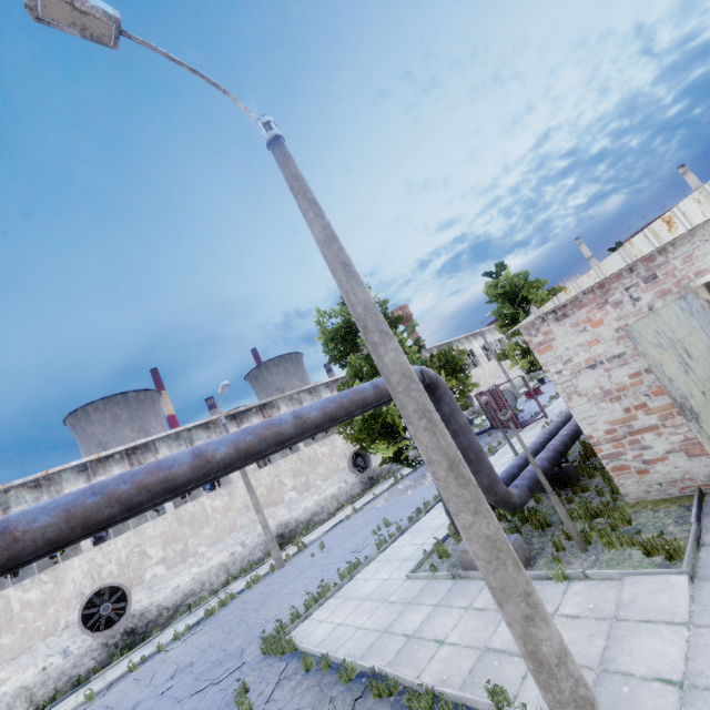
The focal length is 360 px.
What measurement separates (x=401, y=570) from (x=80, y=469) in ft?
61.9

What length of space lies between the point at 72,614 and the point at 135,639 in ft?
10.8

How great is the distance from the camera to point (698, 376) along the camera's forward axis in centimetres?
598

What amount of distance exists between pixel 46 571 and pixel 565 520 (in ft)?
75.6

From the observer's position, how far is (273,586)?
16.6 metres

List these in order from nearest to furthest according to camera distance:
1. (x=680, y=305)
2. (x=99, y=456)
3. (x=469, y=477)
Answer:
(x=469, y=477), (x=680, y=305), (x=99, y=456)

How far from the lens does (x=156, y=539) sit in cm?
2034

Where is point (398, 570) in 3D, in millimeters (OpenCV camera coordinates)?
(1414, 6961, 11453)

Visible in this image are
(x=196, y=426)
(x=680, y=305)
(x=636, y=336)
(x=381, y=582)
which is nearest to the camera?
(x=636, y=336)

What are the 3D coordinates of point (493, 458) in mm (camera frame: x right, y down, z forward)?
(7544, 5666, 19391)

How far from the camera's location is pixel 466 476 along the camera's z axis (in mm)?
3934

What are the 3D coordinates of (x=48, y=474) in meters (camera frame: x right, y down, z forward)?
(-16.24, 6.31, 18.80)

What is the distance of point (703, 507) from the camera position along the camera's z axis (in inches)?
283

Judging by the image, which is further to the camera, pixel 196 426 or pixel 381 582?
pixel 196 426

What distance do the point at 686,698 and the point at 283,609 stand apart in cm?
1236

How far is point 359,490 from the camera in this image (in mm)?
29078

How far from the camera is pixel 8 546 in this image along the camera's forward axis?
3977 mm

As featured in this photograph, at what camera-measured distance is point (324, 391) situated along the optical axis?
104ft

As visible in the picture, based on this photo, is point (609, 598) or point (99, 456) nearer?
point (609, 598)

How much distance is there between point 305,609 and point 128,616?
12976 mm

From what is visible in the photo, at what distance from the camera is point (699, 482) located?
7.67m

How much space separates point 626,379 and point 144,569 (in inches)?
939

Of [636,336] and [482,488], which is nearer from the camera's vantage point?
[636,336]
